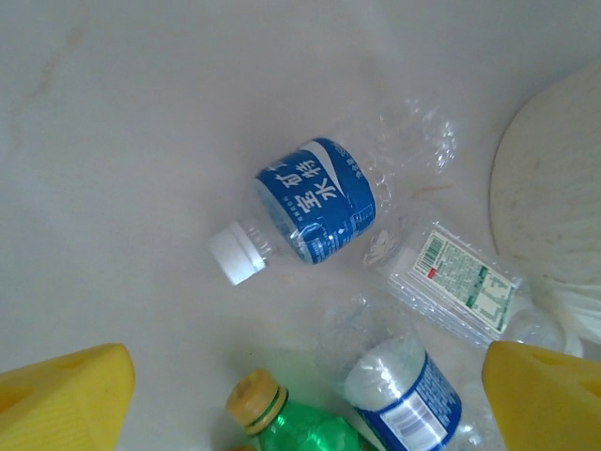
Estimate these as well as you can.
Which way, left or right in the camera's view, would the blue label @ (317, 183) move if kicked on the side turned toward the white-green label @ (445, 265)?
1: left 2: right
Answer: 1
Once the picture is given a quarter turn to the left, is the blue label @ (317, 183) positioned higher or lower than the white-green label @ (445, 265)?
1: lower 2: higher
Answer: 1
